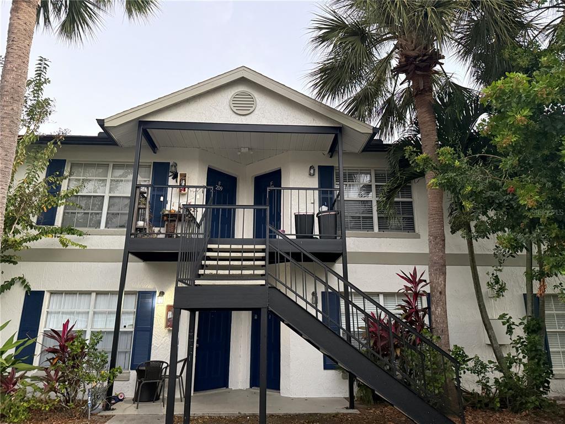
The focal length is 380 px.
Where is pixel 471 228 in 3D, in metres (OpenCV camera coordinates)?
(4.11, 0.37, 8.22)

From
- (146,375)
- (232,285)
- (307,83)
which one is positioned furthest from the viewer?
(307,83)

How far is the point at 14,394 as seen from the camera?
6.04 metres

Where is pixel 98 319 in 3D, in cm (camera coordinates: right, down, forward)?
(-375, 219, 771)

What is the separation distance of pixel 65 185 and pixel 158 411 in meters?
5.23

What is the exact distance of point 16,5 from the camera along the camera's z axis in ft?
18.2

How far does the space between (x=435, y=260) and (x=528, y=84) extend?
10.5 ft

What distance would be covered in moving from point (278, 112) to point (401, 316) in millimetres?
4713

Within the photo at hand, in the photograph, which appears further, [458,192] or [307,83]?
[307,83]

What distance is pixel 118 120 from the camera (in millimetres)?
7387

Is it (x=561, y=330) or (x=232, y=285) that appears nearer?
(x=232, y=285)

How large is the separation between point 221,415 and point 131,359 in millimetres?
2351

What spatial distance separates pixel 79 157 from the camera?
860 centimetres

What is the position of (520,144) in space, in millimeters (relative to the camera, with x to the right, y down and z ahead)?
(3027, -854, 4816)

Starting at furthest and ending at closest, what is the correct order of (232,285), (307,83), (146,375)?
(307,83) → (146,375) → (232,285)

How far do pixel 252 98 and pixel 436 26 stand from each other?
141 inches

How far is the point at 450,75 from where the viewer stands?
26.6ft

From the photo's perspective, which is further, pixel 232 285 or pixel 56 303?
pixel 56 303

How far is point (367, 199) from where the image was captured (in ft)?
28.9

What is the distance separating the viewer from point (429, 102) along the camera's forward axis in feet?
23.6

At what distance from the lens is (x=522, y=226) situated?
5039 mm

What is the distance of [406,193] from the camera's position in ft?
29.1

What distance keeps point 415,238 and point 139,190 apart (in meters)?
5.96
